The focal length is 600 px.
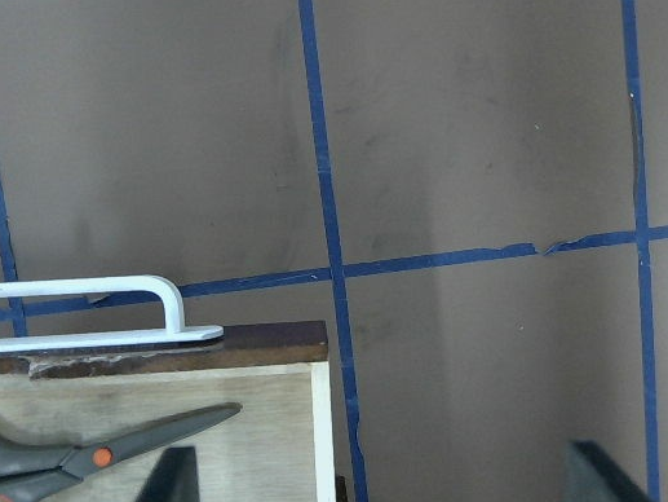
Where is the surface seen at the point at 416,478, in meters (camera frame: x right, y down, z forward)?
(0.067, 0.184, 0.489)

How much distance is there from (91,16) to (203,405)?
0.292 meters

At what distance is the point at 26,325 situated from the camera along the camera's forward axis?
46.3 centimetres

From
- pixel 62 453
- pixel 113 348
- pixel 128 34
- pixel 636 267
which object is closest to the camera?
pixel 113 348

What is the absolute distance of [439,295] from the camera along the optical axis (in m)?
0.468

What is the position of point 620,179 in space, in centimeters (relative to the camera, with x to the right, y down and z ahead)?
(22.2, -5.6, 46.0)

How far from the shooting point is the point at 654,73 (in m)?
0.449

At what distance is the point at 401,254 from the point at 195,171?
0.554ft

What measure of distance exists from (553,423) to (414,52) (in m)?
0.314

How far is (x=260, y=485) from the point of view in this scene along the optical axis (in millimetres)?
346

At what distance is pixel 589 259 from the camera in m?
0.468

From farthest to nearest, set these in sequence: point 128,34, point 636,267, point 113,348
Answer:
point 636,267 > point 128,34 > point 113,348

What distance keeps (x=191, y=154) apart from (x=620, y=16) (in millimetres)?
339

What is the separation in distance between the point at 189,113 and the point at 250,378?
21.1 cm

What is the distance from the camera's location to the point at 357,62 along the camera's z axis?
441mm

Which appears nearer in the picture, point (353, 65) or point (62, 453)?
point (62, 453)

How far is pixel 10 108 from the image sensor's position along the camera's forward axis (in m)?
0.437

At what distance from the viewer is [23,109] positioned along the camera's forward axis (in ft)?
1.435

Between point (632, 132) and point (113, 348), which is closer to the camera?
point (113, 348)

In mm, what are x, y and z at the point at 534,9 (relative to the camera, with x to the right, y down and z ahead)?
(149, -180, 439)

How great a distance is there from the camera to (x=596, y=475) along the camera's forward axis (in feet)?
0.420

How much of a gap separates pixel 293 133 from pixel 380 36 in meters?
0.096
